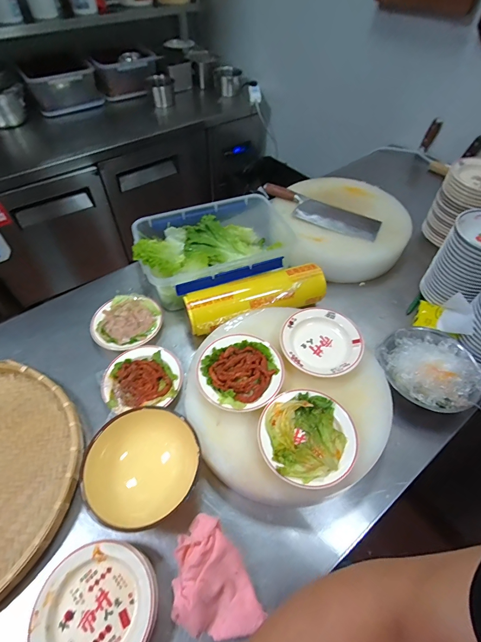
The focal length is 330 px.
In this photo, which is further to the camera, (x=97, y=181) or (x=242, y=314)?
(x=97, y=181)

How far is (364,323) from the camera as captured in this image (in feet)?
2.67

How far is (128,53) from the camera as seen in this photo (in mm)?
1434

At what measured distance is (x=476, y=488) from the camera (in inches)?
42.27

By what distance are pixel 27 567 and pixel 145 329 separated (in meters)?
0.44

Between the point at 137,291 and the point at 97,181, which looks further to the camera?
the point at 97,181

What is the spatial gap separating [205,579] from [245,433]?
0.20 meters

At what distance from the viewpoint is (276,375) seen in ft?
1.98

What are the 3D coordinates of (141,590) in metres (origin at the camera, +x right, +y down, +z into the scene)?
(-0.137, 0.371, 0.457)

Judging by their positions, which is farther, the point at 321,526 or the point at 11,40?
the point at 11,40

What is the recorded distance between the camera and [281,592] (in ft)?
1.59

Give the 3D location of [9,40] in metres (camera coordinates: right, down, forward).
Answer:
(-0.838, -1.015, 1.204)

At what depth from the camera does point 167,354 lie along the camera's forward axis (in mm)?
710

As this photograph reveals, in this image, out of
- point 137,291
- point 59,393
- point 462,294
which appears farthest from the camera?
point 137,291

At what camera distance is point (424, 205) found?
150.8 cm

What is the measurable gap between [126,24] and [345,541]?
196.0cm

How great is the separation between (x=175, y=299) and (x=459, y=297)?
24.78 inches

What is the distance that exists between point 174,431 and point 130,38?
1.72 meters

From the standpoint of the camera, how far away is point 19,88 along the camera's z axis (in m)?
1.25

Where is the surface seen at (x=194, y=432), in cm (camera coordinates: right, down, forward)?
(-7.6, 18.5, 55.2)

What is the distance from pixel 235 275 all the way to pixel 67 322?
425 millimetres

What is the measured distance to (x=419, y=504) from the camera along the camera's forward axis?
118.5cm

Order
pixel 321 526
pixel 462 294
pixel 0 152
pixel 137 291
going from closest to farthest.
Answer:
1. pixel 321 526
2. pixel 462 294
3. pixel 137 291
4. pixel 0 152
